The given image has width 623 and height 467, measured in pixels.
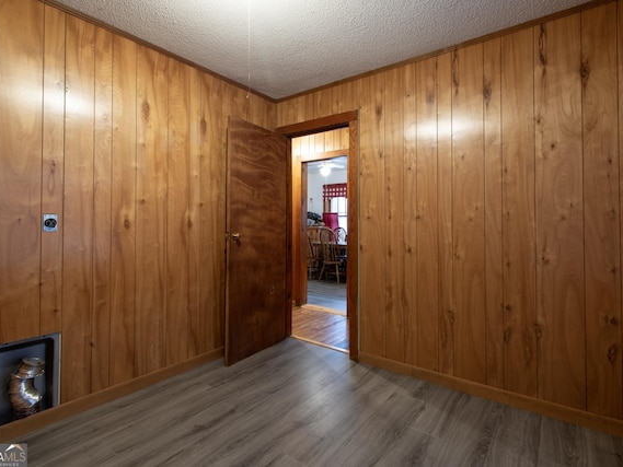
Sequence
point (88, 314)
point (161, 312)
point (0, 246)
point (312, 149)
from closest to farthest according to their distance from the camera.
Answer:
point (0, 246), point (88, 314), point (161, 312), point (312, 149)

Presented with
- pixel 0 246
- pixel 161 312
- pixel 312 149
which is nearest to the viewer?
pixel 0 246

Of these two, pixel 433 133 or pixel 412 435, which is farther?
pixel 433 133

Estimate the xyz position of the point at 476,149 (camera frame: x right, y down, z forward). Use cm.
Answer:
(117, -60, 221)

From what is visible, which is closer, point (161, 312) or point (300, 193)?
point (161, 312)

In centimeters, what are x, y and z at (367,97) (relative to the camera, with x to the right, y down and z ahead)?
(48, -118, 271)

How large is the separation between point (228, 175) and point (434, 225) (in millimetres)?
1708

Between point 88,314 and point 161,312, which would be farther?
point 161,312

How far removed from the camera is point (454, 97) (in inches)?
90.0

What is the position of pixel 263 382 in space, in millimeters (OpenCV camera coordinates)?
(-364, 1122, 2344)

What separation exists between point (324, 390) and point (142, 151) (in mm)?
2162

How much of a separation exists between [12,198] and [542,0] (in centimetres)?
318

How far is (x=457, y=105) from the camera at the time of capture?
2277mm

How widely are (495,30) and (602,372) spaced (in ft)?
7.32

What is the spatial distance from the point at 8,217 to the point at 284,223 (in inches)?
82.2

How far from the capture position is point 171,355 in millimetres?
2416

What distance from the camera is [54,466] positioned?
1.48 meters

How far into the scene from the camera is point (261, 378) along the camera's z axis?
2.40m

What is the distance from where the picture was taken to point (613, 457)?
5.28 feet

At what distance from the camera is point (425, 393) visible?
7.29ft

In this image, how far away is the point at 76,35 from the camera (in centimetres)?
189

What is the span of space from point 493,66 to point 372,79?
0.91 metres

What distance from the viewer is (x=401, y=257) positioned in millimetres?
2537
